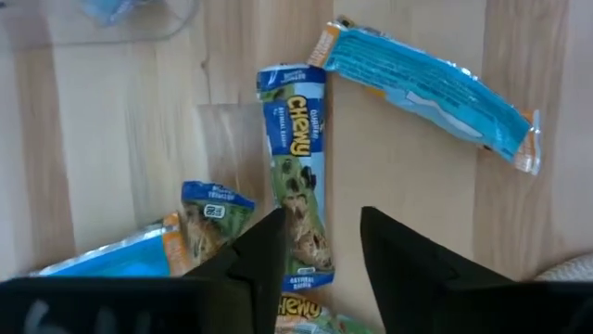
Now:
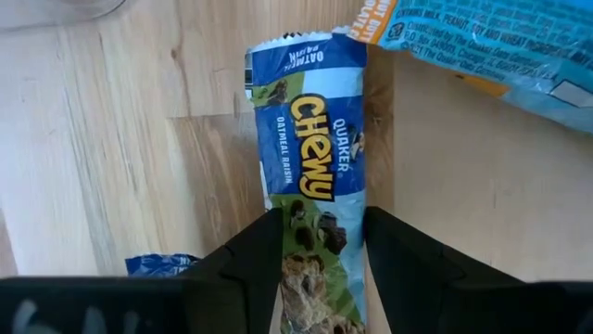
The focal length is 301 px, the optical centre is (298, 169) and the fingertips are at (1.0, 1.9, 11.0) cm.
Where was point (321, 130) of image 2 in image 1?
[304, 115]
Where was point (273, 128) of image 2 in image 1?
[275, 114]
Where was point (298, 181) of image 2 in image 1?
[290, 145]
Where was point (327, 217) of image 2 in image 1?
[305, 169]
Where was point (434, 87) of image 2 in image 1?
[353, 93]
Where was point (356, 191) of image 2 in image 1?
[321, 151]
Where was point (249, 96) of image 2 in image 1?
[259, 96]
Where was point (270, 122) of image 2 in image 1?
[273, 110]
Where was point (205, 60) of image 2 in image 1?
[222, 70]
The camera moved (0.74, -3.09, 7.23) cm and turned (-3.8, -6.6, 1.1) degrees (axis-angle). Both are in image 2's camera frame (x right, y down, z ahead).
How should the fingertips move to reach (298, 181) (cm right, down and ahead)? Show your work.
In image 1: (290, 145)
Lens distortion: small
With the camera's turn undone = (290, 145) rotated by (3.8, 6.6, -1.1) degrees = (324, 124)
Shift in y = 124 - 181 = -57 px
Pixels from centre = 124 - 169 = -45 px
Depth = (focal length * move down - pixels from centre * move ahead) / shift = (301 * (-3.09) - (-45) * 7.23) / (-57) = (-930.09 - (-325.35)) / (-57) = -604.74 / (-57) = 10.6 cm
Right of the camera = (x - centre x) * depth / focal length = (298 - 298) * 10.6 / 301 = 0.0 cm
Down from the camera = (y - centre y) * depth / focal length = (181 - 169) * 10.6 / 301 = 0.4 cm
From the fingertips = (right, down, depth) - fingertips = (0.0, 0.4, 10.6) - (1.0, 1.9, 11.0) = (-1.0, -1.5, -0.4) cm
Between the fingers? maybe
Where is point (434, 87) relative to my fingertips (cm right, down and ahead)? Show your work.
In image 1: (353, 93)
Lens distortion: small
With the camera's turn undone = (353, 93) rotated by (3.8, 6.6, -1.1) degrees = (389, 67)
Shift in x = 389 - 434 = -45 px
Pixels from centre = 389 - 298 = 91 px
Depth = (focal length * move right - pixels from centre * move ahead) / shift = (301 * 0.74 - 91 * 7.23) / (-45) = (222.74 - 657.93) / (-45) = -435.19 / (-45) = 9.7 cm
Right of the camera = (x - centre x) * depth / focal length = (434 - 298) * 9.7 / 301 = 4.4 cm
Down from the camera = (y - centre y) * depth / focal length = (87 - 169) * 9.7 / 301 = -2.6 cm
From the fingertips = (right, down, depth) - fingertips = (4.4, -2.6, 9.7) - (1.0, 1.9, 11.0) = (3.4, -4.5, -1.3) cm
Between the fingers? no
